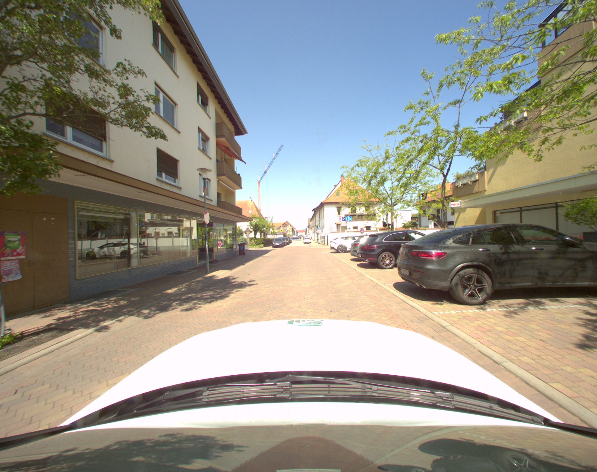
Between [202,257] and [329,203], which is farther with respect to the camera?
[329,203]

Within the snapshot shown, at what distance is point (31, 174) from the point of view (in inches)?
144

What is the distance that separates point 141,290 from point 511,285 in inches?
376

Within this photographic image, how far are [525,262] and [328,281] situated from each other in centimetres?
475

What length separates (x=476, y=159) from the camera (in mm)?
4014

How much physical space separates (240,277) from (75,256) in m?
4.74

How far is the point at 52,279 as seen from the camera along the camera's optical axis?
5472mm

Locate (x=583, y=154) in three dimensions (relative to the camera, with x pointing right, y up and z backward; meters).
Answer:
(13.24, 3.73, -10.55)

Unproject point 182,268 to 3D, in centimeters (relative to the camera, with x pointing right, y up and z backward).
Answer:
(-608, -168, -1130)

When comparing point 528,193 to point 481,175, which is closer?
point 528,193

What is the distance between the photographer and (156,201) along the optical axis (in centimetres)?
924

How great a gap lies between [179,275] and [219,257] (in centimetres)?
675

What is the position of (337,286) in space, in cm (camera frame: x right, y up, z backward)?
(104, -151, -661)

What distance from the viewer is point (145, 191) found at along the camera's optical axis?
22.8 feet

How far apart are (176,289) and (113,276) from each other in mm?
2184

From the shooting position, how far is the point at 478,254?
454 centimetres

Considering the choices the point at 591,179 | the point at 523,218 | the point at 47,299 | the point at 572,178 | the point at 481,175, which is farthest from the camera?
the point at 481,175

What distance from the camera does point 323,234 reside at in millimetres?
38900

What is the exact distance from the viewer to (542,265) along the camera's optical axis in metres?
4.40

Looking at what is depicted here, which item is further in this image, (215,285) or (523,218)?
(523,218)

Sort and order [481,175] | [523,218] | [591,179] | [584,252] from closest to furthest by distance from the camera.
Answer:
[584,252]
[591,179]
[523,218]
[481,175]

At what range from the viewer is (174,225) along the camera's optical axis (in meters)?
13.1

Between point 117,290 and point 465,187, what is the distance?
22974 mm
